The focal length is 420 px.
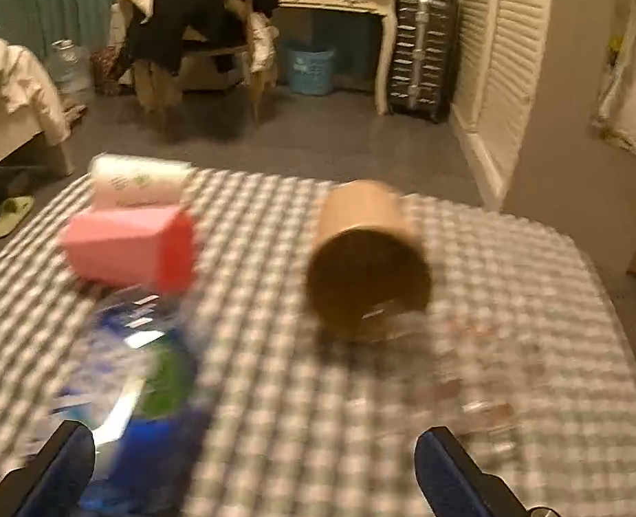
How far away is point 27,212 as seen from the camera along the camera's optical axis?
1285 millimetres

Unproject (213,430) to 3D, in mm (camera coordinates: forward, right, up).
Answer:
(218, -57, -96)

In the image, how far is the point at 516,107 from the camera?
138.3 cm

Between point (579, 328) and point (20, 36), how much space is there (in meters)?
3.876

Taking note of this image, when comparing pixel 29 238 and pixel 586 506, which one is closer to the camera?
pixel 586 506

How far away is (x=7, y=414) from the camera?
199 mm

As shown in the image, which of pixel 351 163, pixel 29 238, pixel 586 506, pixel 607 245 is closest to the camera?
pixel 586 506

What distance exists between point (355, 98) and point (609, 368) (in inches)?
95.76

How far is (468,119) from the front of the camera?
6.363ft

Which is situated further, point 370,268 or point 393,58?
point 393,58

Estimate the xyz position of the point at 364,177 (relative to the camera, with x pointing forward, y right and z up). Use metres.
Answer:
(1.643, 0.184, 0.317)

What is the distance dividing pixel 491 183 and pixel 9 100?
1.727m

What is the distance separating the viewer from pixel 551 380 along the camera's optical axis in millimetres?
271

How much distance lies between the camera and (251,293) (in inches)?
12.23

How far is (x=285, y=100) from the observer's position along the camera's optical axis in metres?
2.336

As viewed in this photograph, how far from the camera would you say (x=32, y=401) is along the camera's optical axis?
0.690ft

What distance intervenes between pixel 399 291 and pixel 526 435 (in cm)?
13.0
